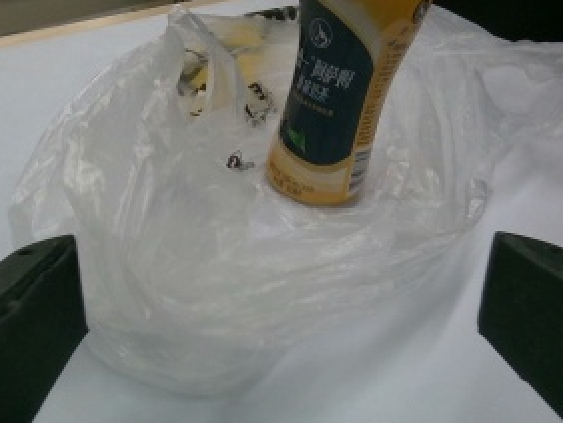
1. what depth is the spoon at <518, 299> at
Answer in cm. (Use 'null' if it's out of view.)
null
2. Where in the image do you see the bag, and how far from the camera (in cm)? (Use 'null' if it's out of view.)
<195, 283>, 20.5 cm
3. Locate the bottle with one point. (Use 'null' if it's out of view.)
<339, 93>
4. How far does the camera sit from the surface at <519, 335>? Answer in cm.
Roughly 8.8 cm.
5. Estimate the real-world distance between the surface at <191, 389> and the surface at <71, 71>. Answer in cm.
Roughly 29.3 cm.
